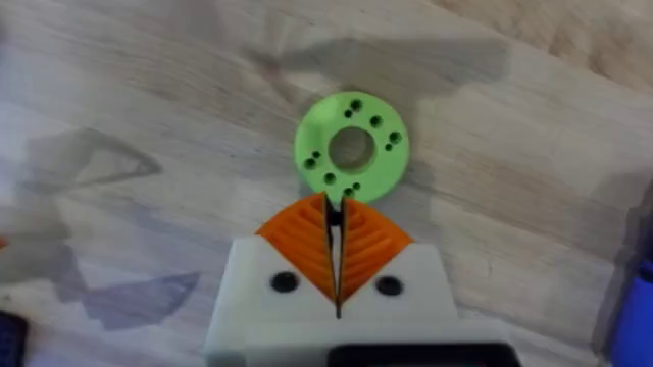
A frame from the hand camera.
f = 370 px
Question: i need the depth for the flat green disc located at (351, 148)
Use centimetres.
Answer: 30.5

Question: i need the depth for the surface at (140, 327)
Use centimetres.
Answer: 35.0

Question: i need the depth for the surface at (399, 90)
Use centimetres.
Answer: 29.7

